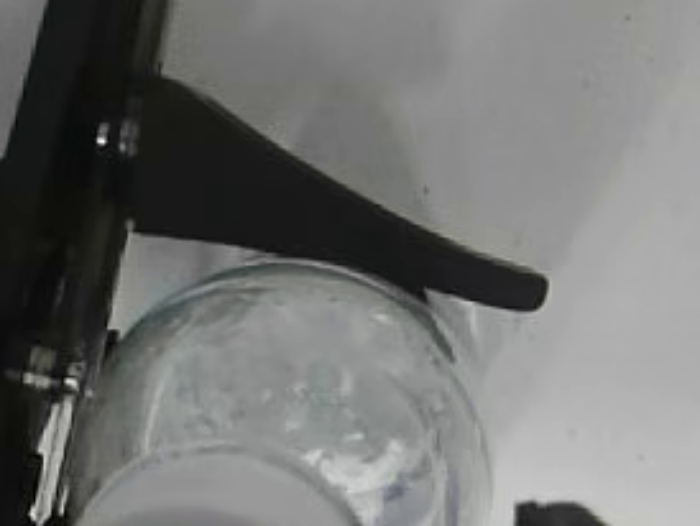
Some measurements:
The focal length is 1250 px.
Along the camera's viewing axis, the surface at [433, 473] is 16.7 centimetres out.
The surface at [289, 67] lies at roughly 27.6 centimetres from the camera.
The surface at [259, 197] appears at a camera distance of 19.6 centimetres.
Seen from the camera, the surface at [341, 210] lies at a depth of 19.8 centimetres.
